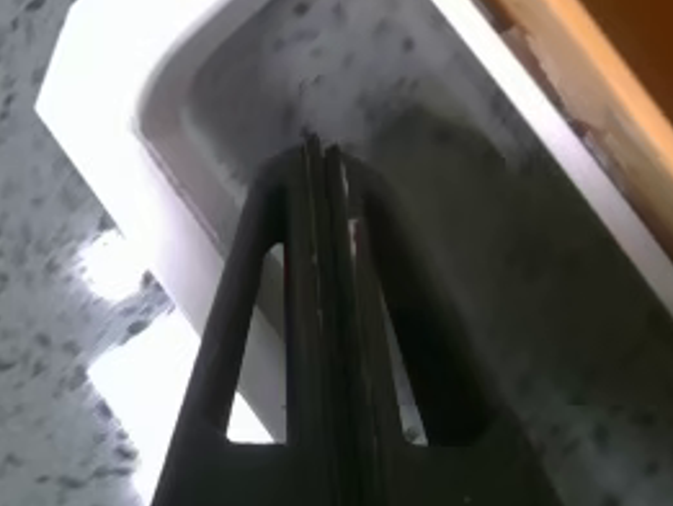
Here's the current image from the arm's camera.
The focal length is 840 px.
Farther one, point (101, 21) or point (161, 391)? Answer in a sentence.
Point (161, 391) is the more distant one.

Looking at this photo, what's the depth of point (137, 365)? Tell me briefly.
Roughly 6.2 inches.

How far is point (148, 323) from where the picture was taken? Answer in a sentence.
It's 6.1 inches away.

What's the as-the-crow-flies distance from point (359, 151) to point (6, 416)? Tell me briefly.
~3.4 inches

